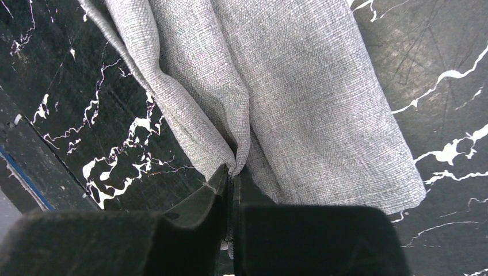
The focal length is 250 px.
Operator: Which direction and how far sideways to align the fingertips with the cloth near x=253, y=69? In millimetres, please. Roughly is fine.
Robot: 13 mm right
Operator: would 10 mm of forward travel leave the gripper short of the cloth near x=253, y=69
Robot: Yes
